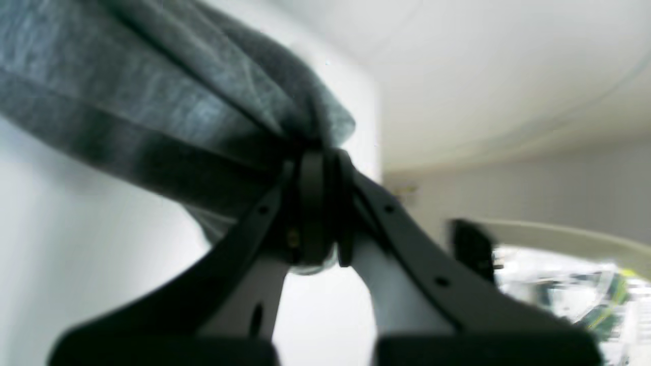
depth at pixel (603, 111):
32.8 inches.
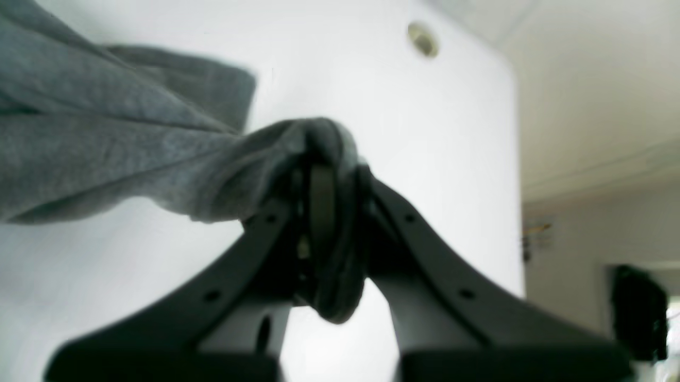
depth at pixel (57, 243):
8.6 inches.
